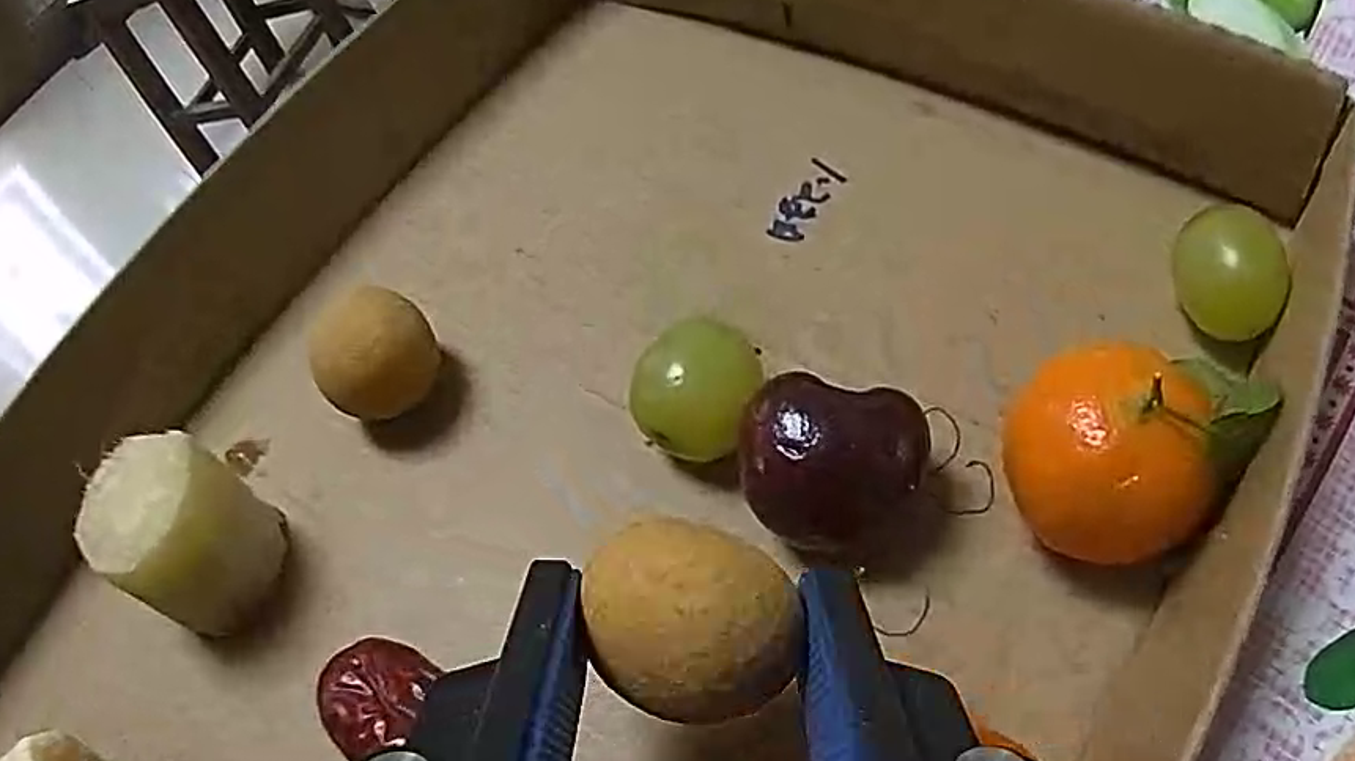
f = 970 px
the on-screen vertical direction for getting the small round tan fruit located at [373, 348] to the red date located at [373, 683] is down
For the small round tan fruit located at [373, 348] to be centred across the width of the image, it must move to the right.
